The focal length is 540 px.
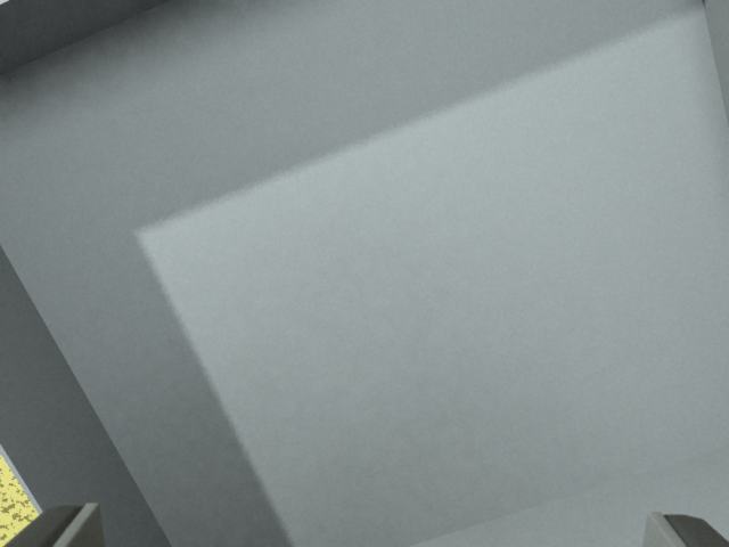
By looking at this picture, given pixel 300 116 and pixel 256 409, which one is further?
pixel 256 409

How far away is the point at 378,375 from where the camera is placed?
0.244 m

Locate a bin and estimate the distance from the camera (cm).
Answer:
(366, 268), 23.2 cm

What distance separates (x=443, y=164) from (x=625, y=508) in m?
0.174

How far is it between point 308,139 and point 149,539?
0.201m

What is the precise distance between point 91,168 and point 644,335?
0.815ft

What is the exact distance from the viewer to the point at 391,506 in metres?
0.262

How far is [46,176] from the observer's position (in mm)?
223

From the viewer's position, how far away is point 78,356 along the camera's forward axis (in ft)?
0.797

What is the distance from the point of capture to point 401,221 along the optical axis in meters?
0.226

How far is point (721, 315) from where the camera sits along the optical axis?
236mm

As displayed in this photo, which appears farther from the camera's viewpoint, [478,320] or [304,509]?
[304,509]

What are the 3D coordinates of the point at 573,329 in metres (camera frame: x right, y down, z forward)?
(0.093, 0.025, 0.238)

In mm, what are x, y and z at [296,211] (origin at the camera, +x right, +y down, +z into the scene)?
(-29, -26, 226)

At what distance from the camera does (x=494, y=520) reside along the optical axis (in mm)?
263

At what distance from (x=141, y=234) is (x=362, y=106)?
0.108m

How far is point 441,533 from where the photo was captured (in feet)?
0.872

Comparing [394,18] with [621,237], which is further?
[621,237]
